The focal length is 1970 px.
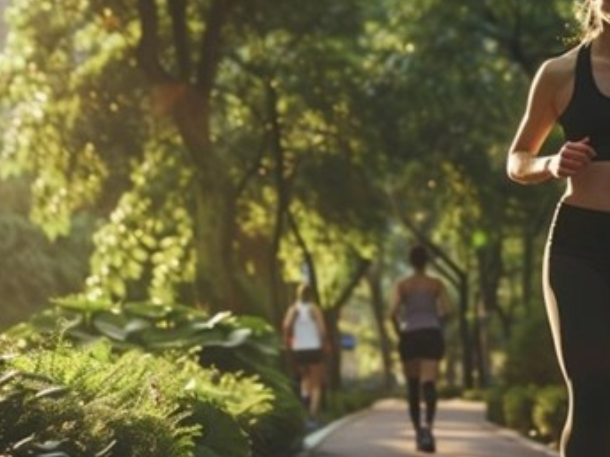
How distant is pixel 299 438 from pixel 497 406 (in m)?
11.4

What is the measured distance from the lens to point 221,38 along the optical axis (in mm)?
27655

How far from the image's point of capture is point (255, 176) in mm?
38121

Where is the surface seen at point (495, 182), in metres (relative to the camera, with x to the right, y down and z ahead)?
(3.91, -0.95, 40.39)

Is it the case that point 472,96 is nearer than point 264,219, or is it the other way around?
point 472,96

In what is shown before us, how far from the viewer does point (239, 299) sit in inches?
1047

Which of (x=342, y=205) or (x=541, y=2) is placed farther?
(x=342, y=205)

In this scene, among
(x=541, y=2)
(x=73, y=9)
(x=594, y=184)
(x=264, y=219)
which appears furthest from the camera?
(x=264, y=219)

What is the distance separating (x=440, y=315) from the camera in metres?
18.9

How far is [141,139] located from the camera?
1226 inches

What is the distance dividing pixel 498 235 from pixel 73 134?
18.8 m

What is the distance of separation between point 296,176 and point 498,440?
52.3 feet

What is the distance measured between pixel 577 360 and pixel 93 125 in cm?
2483

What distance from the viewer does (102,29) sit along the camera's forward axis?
93.9ft

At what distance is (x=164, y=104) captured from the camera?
2613 cm

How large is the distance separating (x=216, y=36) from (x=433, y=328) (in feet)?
27.5

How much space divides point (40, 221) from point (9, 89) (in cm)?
231

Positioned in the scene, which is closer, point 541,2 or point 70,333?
point 70,333

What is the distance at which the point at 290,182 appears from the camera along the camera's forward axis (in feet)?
123

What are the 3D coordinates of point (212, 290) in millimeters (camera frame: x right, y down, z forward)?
(-1248, 843, 26788)

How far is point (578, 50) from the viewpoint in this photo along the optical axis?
21.3 feet

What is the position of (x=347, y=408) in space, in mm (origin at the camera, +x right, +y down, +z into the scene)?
(993, 4187, 45931)

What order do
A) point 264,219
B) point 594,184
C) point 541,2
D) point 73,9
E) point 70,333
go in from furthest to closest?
point 264,219 → point 73,9 → point 541,2 → point 70,333 → point 594,184
